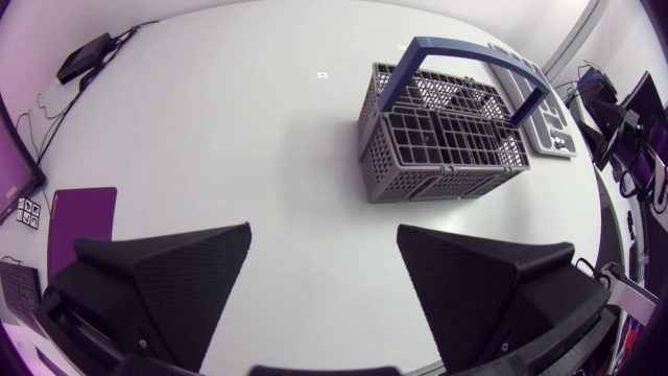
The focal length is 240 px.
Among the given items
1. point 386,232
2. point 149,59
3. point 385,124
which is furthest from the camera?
point 149,59

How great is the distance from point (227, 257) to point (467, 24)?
99.2 centimetres

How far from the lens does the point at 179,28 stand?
1.581 feet

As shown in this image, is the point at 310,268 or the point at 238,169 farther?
the point at 238,169

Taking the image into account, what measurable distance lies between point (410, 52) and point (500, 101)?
9.10 inches

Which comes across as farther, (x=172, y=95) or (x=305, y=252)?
(x=172, y=95)

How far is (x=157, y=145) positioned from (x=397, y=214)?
399 mm

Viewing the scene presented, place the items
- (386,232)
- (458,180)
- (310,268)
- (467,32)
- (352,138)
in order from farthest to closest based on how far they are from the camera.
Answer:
1. (467,32)
2. (352,138)
3. (386,232)
4. (310,268)
5. (458,180)

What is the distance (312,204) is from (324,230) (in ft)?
0.126

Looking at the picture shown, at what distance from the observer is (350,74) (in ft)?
1.400

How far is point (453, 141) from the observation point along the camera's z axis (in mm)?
233

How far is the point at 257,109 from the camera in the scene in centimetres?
37.2

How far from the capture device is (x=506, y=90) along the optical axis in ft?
1.567

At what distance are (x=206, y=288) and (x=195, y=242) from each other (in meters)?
0.019

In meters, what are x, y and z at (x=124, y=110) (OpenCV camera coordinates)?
(-0.418, -0.126, 0.353)

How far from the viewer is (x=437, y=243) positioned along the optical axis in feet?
0.256

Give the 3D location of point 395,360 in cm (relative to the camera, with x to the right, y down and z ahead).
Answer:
(9.3, 25.1, 22.7)

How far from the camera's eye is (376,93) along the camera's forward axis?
0.814 ft

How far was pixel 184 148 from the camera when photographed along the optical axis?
330mm

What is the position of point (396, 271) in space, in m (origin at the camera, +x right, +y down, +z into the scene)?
(0.095, 0.133, 0.282)

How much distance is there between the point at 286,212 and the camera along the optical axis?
0.999ft

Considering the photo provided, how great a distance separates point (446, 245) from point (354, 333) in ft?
0.809

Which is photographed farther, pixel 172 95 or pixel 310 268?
pixel 172 95
